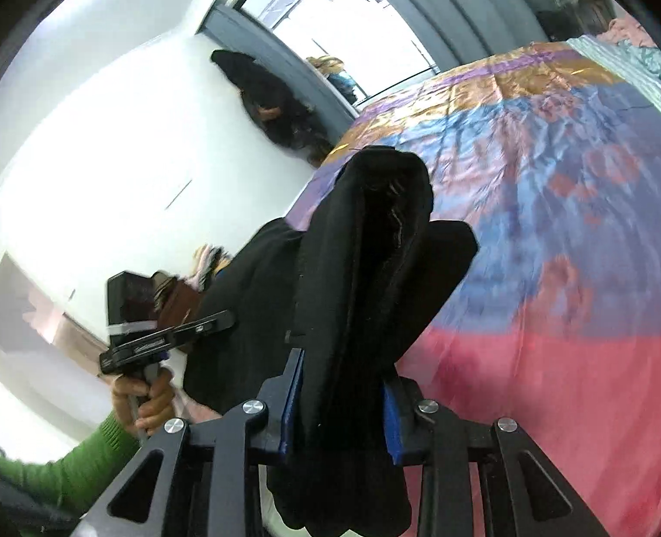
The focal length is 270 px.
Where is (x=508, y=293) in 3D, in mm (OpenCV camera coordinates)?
(147, 18, 185)

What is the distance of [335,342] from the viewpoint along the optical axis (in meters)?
0.09

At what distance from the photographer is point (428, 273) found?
0.331 feet

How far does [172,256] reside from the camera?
201.3 cm

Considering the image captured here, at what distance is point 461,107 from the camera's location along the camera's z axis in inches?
18.05

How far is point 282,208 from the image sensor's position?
109.52 inches

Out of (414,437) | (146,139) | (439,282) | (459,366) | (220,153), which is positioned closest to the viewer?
(414,437)

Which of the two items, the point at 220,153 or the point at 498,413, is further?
the point at 220,153

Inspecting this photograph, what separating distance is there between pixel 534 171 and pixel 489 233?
11.6 cm

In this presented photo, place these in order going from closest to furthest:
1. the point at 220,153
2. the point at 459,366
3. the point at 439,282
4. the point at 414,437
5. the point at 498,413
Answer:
the point at 414,437 < the point at 439,282 < the point at 498,413 < the point at 459,366 < the point at 220,153

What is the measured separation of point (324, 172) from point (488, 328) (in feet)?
2.12

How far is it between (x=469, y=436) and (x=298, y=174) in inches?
124.72

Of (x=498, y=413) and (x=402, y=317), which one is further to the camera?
(x=498, y=413)

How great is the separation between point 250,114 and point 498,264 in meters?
3.12

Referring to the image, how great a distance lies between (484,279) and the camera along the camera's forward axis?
8.30 inches

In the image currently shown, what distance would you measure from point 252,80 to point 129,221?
1.92 metres

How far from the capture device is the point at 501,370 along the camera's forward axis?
153 mm

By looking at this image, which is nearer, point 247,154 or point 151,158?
point 151,158

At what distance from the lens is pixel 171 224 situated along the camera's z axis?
2.02 meters

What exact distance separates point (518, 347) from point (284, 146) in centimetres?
316.3

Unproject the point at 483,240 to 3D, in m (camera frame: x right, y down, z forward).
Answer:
(0.153, -0.030, 0.236)

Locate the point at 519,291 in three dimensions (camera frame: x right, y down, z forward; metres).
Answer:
(0.155, 0.016, 0.179)

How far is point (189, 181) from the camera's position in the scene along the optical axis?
2147 millimetres
